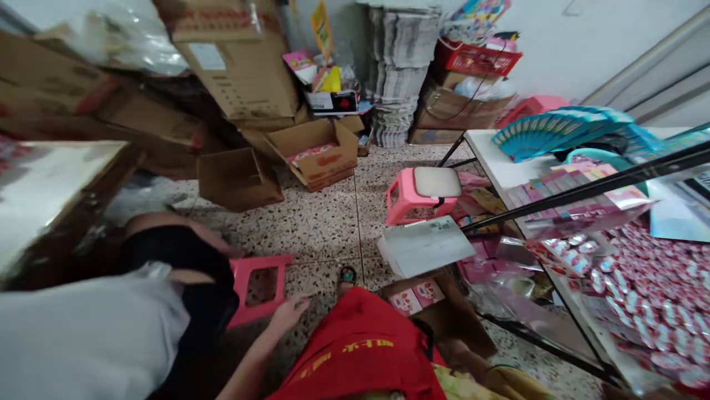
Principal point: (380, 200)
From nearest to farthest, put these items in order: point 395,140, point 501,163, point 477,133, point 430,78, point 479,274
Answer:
point 501,163 → point 477,133 → point 479,274 → point 430,78 → point 395,140

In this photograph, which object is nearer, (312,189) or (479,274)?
(479,274)

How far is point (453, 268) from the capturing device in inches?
43.54

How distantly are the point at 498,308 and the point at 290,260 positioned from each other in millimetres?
1261

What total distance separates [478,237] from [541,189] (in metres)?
0.606

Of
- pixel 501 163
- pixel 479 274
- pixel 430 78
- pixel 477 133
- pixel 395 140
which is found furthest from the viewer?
pixel 395 140

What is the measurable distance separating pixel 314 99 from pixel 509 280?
6.076ft

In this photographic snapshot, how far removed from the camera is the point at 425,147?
5.090 ft

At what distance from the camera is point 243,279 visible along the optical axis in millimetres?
680

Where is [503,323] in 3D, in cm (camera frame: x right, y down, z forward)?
(61.1, 81.4, 86.4)

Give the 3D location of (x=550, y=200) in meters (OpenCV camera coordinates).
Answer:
(0.526, 0.002, 0.538)

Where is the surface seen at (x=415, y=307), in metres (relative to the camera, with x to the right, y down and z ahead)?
(0.184, 0.769, 0.936)

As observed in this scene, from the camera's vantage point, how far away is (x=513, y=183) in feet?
2.344

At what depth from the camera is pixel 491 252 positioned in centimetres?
104.8

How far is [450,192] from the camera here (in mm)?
864

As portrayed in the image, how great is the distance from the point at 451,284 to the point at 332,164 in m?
1.097

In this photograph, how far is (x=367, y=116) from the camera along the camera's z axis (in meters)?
1.475

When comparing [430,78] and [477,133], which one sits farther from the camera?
[430,78]

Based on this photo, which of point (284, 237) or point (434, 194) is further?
point (284, 237)

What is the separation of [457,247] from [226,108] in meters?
1.382

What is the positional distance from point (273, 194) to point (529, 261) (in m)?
1.718

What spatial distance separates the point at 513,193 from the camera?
2.198ft

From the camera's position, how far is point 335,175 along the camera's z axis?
1228 mm
